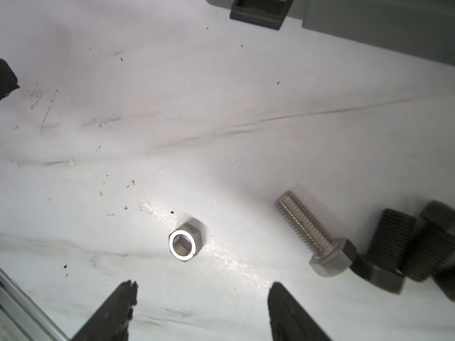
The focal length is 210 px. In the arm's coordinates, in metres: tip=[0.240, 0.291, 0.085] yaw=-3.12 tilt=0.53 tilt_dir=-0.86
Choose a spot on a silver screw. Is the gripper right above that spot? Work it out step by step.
Silver screw: at (312, 237)
Spot straight below the gripper: (230, 238)
Error right in the picture ≈ 0.054 m
Error up in the picture ≈ 0.012 m
Picture right, in the arm's axes = (cos(yaw), sin(yaw)) = (cos(-3.12), sin(-3.12)) = (-1.000, -0.022)
Picture up, in the arm's axes = (-sin(yaw), cos(yaw)) = (0.022, -1.000)
Move = error right × picture right + error up × picture up = 0.054 × (-1.000, -0.022) + 0.012 × (0.022, -1.000) = (-0.054, -0.013) m
Goal = tip + move = (0.240, 0.291) + (-0.054, -0.013) = (0.186, 0.278) m
Distance to move = √((-0.054)² + (-0.013)²) = 0.056 m
Lined up (within 0.02 m)? 0.056 ≥ 0.02, so no
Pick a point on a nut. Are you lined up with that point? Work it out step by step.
Nut: at (183, 245)
Spot straight below the gripper: (230, 238)
Error right in the picture ≈ -0.036 m
Error up in the picture ≈ -0.008 m
Picture right, in the arm's axes = (cos(yaw), sin(yaw)) = (cos(-3.12), sin(-3.12)) = (-1.000, -0.022)
Picture up, in the arm's axes = (-sin(yaw), cos(yaw)) = (0.022, -1.000)
Move = error right × picture right + error up × picture up = -0.036 × (-1.000, -0.022) + (-0.008) × (0.022, -1.000) = (0.036, 0.009) m
Goal = tip + move = (0.240, 0.291) + (0.036, 0.009) = (0.276, 0.300) m
Distance to move = √(0.036² + 0.009²) = 0.037 m
Lined up (within 0.02 m)? 0.037 ≥ 0.02, so no
